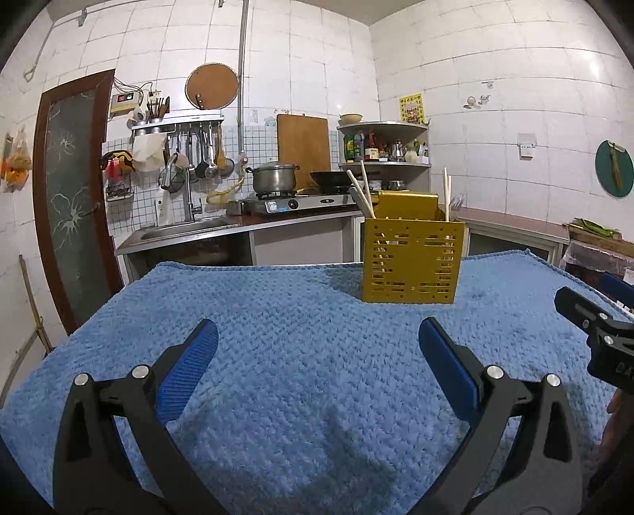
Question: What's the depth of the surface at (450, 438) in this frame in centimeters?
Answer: 12.9 centimetres

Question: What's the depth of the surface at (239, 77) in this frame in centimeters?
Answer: 130.0 centimetres

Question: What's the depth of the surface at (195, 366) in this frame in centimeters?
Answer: 8.3 centimetres

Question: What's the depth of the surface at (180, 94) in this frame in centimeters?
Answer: 114.2 centimetres

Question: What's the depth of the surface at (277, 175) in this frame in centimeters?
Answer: 124.7 centimetres

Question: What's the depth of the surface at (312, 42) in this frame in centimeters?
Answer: 149.8 centimetres

